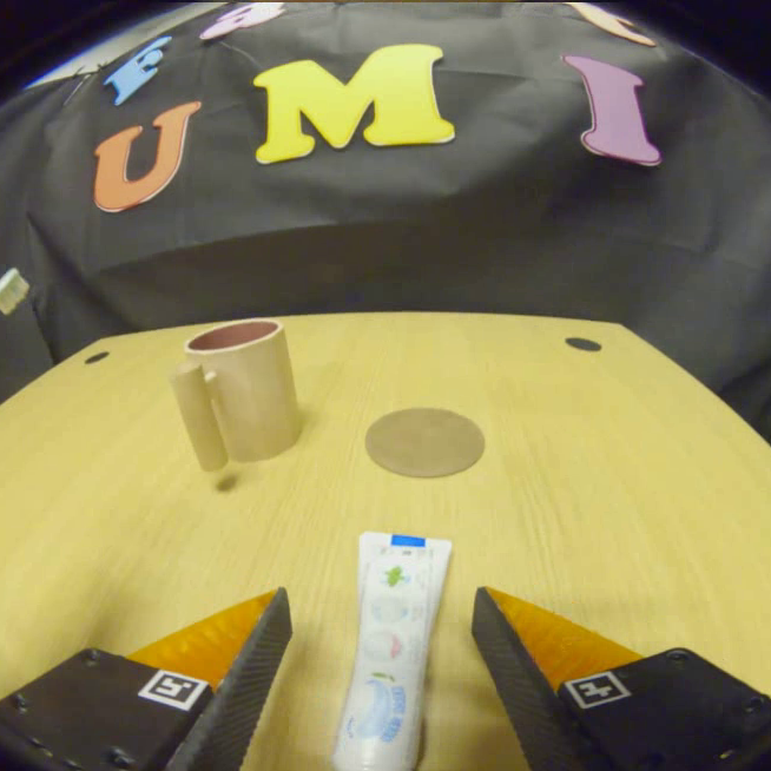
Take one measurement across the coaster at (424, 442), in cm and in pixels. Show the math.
Real size ~ 9.0 cm
Opposite edges: (366, 442), (485, 442)
Apparent size = 485 - 366 = 119 px
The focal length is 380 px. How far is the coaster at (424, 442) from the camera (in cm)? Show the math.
Distance from the camera = focal length * real size / apparent size = 380 * 9.0 / 119 = 28.7 cm
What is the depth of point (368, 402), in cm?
33.6
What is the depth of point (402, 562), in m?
0.18
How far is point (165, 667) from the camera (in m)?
0.07
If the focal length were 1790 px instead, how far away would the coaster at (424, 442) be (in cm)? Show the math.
Distance from the camera = focal length * real size / apparent size = 1790 * 9.0 / 119 = 135.4 cm
